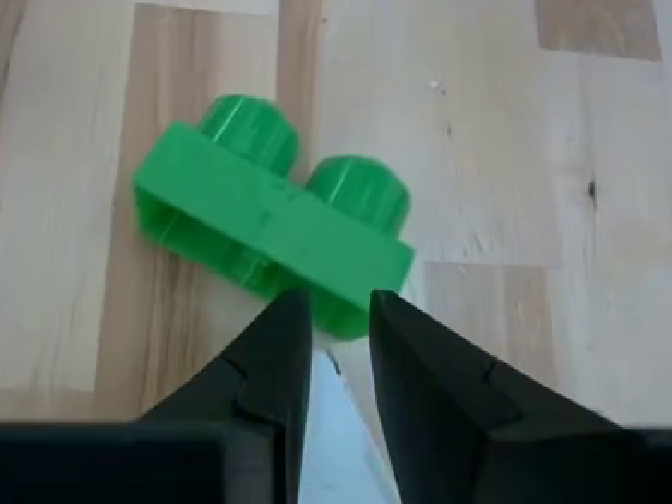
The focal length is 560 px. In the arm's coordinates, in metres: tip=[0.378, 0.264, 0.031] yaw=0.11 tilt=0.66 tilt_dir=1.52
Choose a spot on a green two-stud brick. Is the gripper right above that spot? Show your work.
Green two-stud brick: at (273, 222)
Spot straight below the gripper: (329, 317)
Error right in the picture ≈ -0.013 m
Error up in the picture ≈ 0.021 m
Picture right, in the arm's axes = (cos(yaw), sin(yaw)) = (cos(0.11), sin(0.11)) = (0.994, 0.110)
Picture up, in the arm's axes = (-sin(yaw), cos(yaw)) = (-0.110, 0.994)
Move = error right × picture right + error up × picture up = -0.013 × (0.994, 0.110) + 0.021 × (-0.110, 0.994) = (-0.015, 0.019) m
New position = tip + move = (0.378, 0.264) + (-0.015, 0.019) = (0.363, 0.283) m
Length of the move = √((-0.015)² + 0.019²) = 0.024 m
Lined up (within 0.02 m)? 0.024 ≥ 0.02, so no
